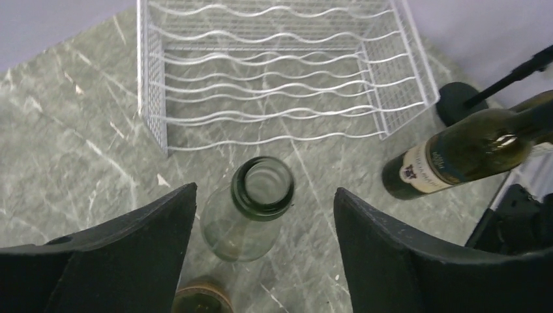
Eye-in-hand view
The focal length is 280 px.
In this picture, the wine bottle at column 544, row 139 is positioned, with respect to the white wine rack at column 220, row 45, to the right.
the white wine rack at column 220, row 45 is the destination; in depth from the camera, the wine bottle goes farther
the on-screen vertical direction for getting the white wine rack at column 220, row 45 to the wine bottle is down
